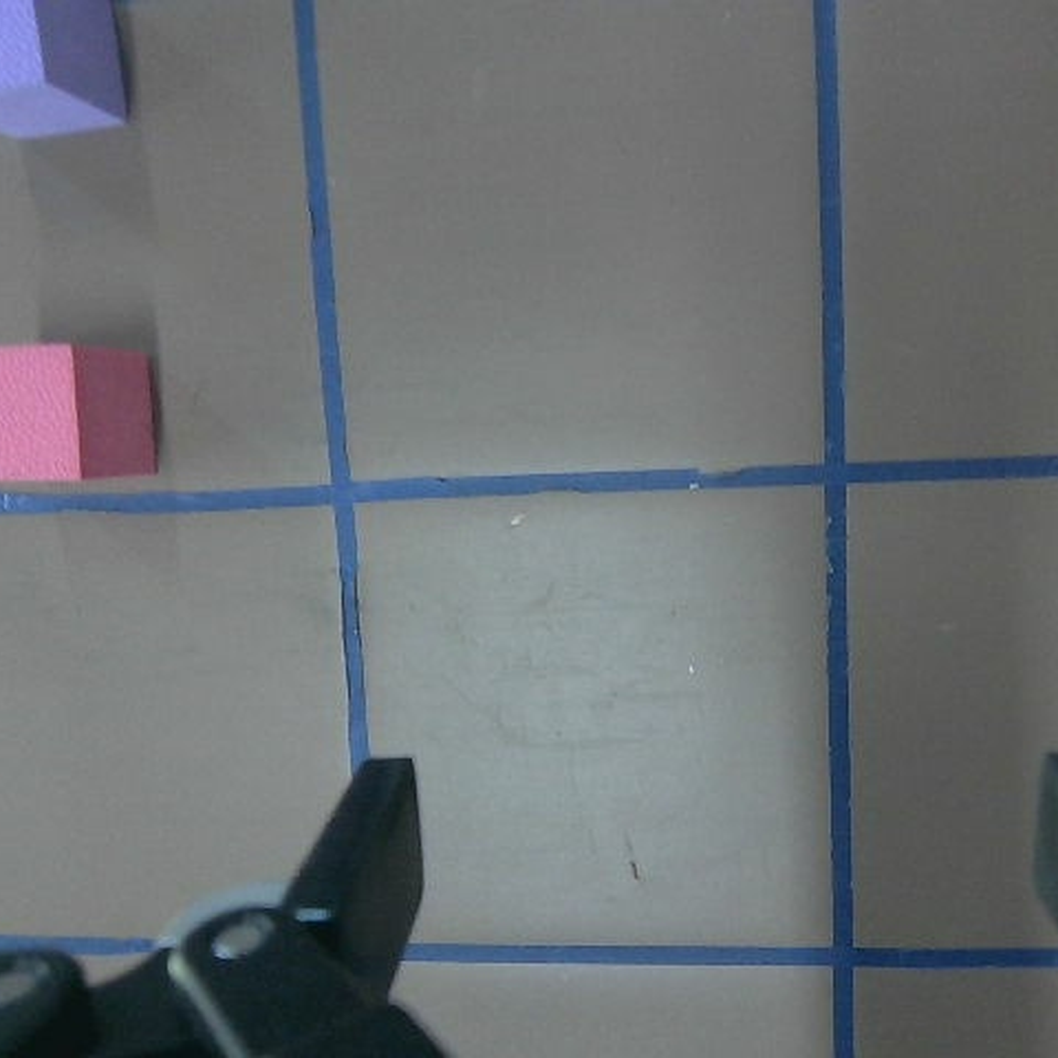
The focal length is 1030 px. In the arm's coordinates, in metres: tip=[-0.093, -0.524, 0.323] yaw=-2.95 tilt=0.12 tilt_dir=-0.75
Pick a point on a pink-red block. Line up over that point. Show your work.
Pink-red block: at (45, 413)
Spot straight below the gripper: (744, 530)
Offset right in the picture: about -0.308 m
Offset up in the picture: about 0.060 m
Picture right, in the arm's axes = (cos(yaw), sin(yaw)) = (cos(-2.95), sin(-2.95)) = (-0.982, -0.190)
Picture up, in the arm's axes = (-sin(yaw), cos(yaw)) = (0.190, -0.982)
Move = offset right * picture right + offset up * picture up = -0.308 * (-0.982, -0.190) + 0.060 * (0.190, -0.982) = (0.314, 0.000) m
Goal = tip + move = (-0.093, -0.524) + (0.314, 0.000) = (0.221, -0.524) m
Length of the move = sqrt(0.314^2 + 0.000^2) = 0.314 m
Lined up to begin with (within 0.02 m)? 0.314 >= 0.02, so no
